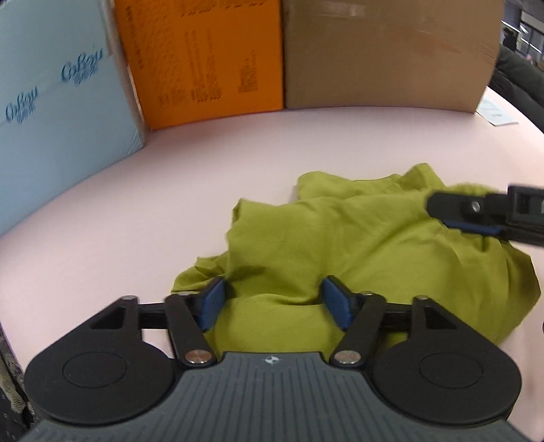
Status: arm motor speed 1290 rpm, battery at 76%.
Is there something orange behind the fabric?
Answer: Yes, there is.
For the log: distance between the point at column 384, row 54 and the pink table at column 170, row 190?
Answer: 31.1 cm
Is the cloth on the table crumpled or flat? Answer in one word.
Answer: Crumpled
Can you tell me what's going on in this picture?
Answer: A crumpled piece of olive-green fabric lies on a pale, pinkish table, with black gripper parts in front of it and another dark part at the right. Behind it are light blue, orange and brown box-like objects or panels.
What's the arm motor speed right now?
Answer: 1290 rpm
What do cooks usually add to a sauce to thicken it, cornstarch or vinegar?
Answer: Cornstarch
